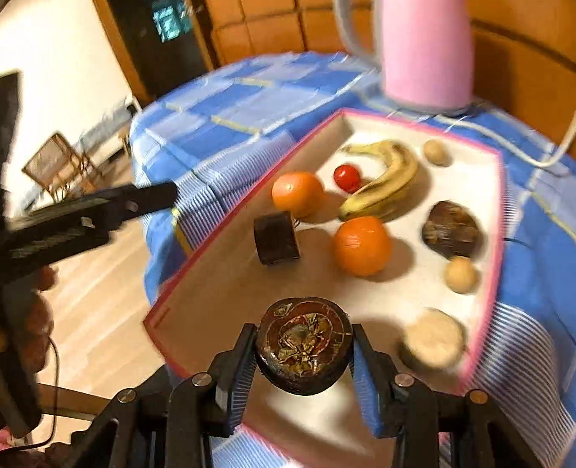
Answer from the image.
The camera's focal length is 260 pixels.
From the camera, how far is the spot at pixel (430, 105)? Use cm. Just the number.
28.5

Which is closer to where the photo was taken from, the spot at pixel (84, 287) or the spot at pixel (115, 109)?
spot at pixel (84, 287)

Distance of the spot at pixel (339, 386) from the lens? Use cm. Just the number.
12.8

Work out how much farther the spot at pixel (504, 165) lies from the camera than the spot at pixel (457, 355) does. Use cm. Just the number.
10.5

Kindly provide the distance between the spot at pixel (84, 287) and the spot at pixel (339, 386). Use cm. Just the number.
144.3

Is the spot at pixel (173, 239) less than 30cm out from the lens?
yes

